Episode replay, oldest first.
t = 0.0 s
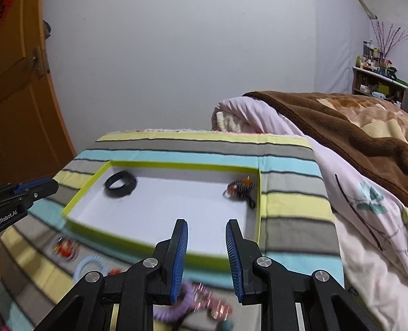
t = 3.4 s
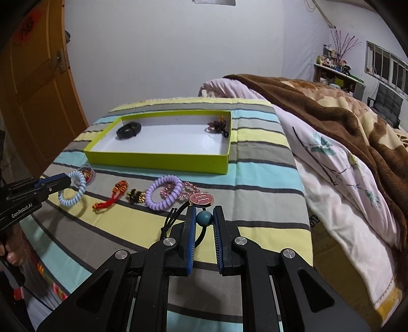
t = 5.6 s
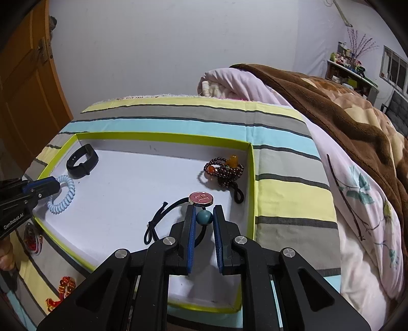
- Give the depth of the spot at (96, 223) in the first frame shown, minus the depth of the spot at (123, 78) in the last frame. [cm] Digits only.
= -68.4
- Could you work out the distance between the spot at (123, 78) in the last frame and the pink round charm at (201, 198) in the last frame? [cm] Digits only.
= 125.3
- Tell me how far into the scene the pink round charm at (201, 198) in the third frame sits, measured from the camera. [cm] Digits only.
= 12.8
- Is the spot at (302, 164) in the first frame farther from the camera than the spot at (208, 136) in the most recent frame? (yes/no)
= Yes.
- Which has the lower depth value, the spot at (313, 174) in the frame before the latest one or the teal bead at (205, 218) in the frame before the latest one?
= teal bead at (205, 218) in the frame before the latest one
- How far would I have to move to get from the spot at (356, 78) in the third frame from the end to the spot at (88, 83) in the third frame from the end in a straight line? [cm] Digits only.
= 263.1
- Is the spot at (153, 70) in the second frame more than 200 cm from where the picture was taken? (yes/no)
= No.
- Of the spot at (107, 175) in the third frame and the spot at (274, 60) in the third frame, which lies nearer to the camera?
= spot at (107, 175) in the third frame
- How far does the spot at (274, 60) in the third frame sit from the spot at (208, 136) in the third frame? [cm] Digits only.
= 155.5
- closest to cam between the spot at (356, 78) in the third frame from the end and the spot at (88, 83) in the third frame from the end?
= spot at (88, 83) in the third frame from the end
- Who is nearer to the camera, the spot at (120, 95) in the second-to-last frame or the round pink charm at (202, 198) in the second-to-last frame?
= round pink charm at (202, 198) in the second-to-last frame
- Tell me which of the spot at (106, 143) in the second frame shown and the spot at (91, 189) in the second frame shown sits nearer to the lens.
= spot at (91, 189) in the second frame shown
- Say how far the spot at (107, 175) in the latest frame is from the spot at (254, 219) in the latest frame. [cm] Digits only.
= 17.6
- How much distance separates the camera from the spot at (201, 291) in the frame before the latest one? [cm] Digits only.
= 11.5
